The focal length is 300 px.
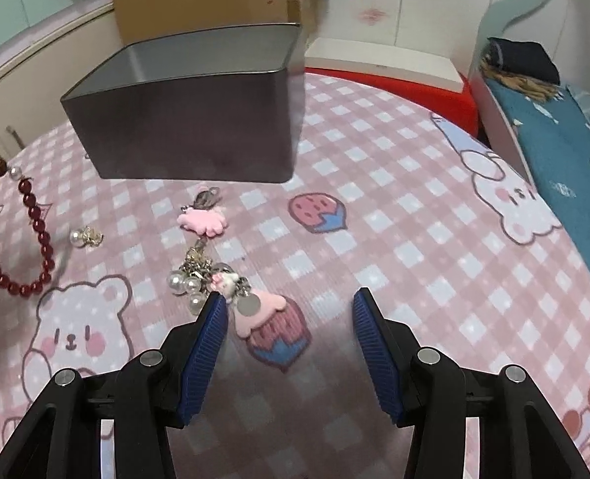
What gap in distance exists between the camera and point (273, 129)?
0.144 meters

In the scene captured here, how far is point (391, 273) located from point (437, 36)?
144.1 centimetres

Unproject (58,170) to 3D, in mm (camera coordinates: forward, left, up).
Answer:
(198, 201, 56)

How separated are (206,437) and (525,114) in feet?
3.902

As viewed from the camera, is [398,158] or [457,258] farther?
[398,158]

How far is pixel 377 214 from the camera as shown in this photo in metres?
0.158

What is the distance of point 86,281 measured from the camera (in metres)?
0.138

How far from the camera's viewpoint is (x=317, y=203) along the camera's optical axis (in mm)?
164

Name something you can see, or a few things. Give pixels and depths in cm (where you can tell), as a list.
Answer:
- bracelet [38,224]
- round table [391,204]: 16.2 cm
- small pearl earring [86,236]: 15.5 cm

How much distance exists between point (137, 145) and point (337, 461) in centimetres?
18.9

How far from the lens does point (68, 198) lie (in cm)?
17.7

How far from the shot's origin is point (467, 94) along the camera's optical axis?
97.0 cm

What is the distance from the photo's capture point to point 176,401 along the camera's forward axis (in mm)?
65

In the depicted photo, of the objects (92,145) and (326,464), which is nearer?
(326,464)

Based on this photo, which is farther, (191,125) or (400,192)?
(400,192)

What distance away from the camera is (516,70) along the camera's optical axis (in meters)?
0.812

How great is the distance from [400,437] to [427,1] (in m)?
1.486

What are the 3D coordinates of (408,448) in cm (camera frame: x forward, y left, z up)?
(9.1, -4.4, -8.1)
